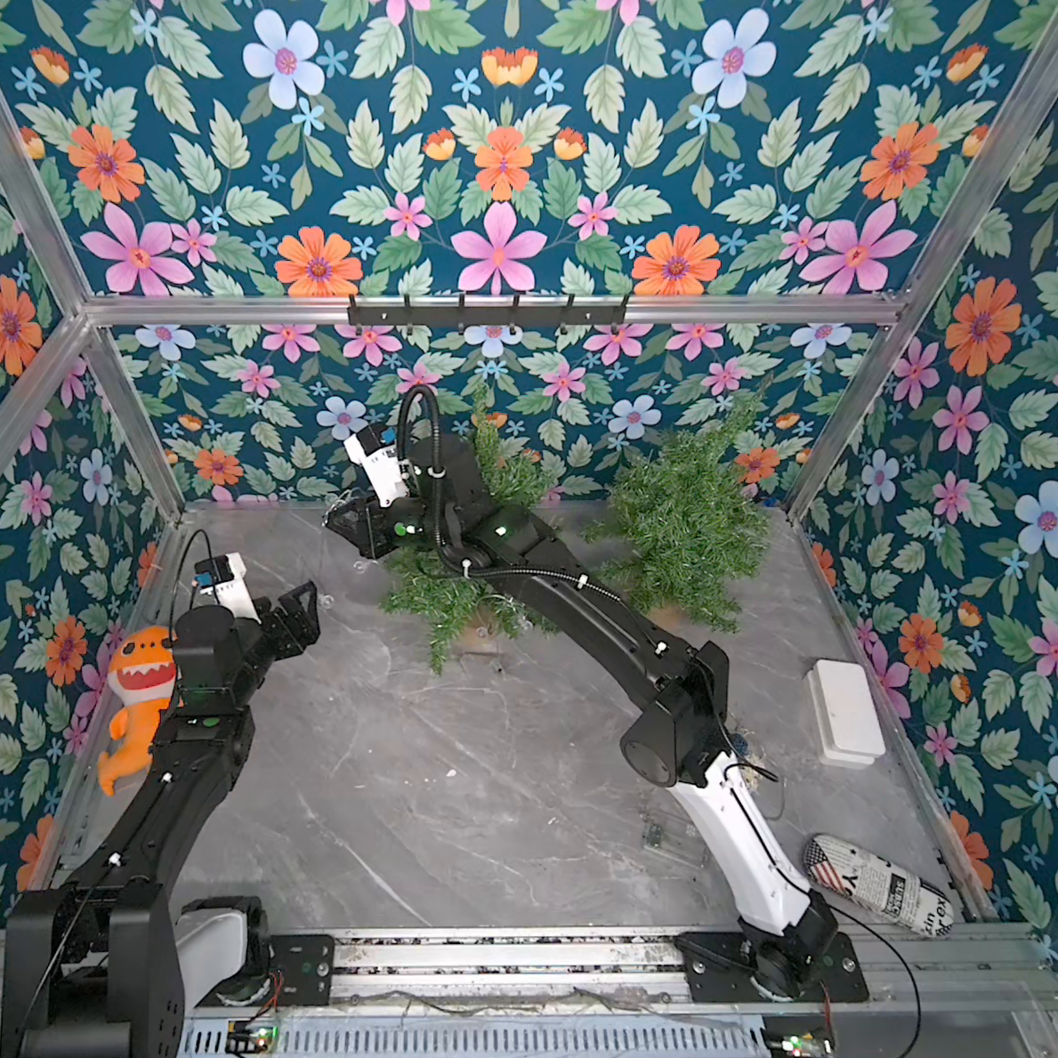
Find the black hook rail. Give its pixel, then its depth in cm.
(360, 316), 93.3 cm
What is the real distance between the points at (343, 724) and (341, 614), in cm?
19.5
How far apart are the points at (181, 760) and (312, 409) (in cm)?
68.1
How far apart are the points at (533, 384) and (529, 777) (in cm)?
61.3
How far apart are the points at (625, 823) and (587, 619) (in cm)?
40.1
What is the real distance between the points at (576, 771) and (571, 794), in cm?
3.3
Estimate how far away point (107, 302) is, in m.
0.948
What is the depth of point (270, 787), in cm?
89.8
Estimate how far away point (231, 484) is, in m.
1.233
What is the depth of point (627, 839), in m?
0.853
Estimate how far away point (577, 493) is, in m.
1.254
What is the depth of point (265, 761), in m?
0.926
